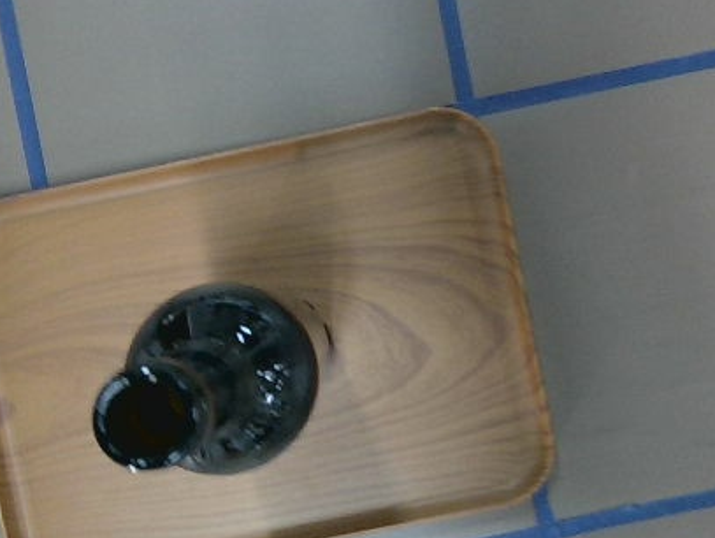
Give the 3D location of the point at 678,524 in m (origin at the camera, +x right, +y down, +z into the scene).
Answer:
(0.182, 0.145, 0.449)

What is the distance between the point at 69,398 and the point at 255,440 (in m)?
0.209

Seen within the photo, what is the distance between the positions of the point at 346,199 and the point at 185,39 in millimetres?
127

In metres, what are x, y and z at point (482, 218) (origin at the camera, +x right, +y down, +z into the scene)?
(0.069, -0.028, 0.453)

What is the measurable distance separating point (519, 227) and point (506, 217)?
1.2 cm

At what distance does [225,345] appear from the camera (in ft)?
0.947

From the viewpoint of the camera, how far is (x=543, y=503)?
451mm

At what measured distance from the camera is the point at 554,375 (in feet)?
1.485

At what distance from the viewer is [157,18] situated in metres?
0.465

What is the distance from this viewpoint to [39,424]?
45.8cm

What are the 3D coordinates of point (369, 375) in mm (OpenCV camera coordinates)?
(7, 60, 453)

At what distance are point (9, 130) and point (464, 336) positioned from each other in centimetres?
28.0

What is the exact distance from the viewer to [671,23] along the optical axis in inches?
17.95

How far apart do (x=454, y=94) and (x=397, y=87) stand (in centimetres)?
3.2

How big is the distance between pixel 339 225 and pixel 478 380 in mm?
116

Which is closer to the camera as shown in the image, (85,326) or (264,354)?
(264,354)

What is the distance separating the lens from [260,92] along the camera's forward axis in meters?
0.461

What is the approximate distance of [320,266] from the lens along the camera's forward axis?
1.495ft

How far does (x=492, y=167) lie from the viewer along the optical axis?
0.452 m

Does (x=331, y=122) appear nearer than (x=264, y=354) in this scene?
No

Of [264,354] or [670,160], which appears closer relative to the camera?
[264,354]
